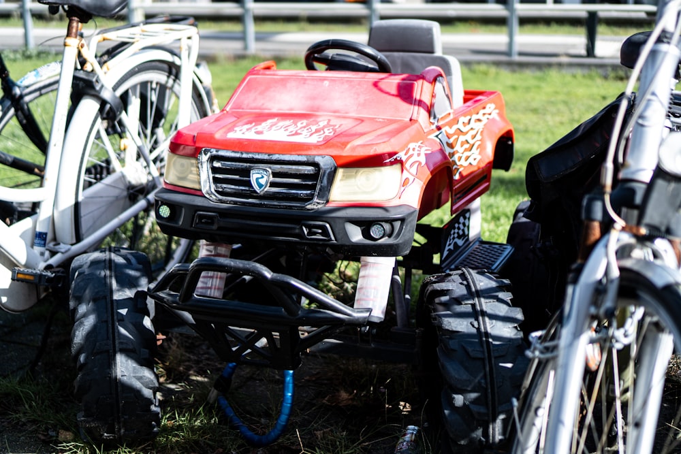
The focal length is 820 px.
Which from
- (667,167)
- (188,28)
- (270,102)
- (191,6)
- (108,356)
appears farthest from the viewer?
(191,6)

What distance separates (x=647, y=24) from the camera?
56.2ft

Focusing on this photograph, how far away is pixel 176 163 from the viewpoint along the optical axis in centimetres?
362

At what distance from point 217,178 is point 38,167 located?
170 centimetres

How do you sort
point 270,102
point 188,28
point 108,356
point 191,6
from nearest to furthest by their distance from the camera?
1. point 108,356
2. point 270,102
3. point 188,28
4. point 191,6

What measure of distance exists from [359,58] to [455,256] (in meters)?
1.29

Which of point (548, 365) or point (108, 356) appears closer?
point (548, 365)

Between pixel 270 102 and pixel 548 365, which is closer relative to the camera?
pixel 548 365

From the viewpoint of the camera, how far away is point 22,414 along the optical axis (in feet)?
12.3

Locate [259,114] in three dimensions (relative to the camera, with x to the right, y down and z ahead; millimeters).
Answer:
(-392, -549, 3990)

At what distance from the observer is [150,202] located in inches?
179

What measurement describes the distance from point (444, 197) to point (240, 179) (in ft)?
3.70

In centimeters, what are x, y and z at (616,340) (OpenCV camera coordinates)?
(72, 30, 215)

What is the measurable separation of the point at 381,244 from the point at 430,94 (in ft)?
3.32

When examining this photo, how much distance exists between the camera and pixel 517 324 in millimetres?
3178

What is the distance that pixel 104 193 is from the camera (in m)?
4.49

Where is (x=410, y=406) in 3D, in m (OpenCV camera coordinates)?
(0.33, 0.84, 3.85)

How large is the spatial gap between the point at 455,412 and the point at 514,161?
16.9 ft

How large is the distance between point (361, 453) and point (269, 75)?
198 cm

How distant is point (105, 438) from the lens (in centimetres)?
330

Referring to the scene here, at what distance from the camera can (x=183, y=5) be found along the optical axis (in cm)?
1323

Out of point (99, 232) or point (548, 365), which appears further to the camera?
point (99, 232)

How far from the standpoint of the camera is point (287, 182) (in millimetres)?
3350
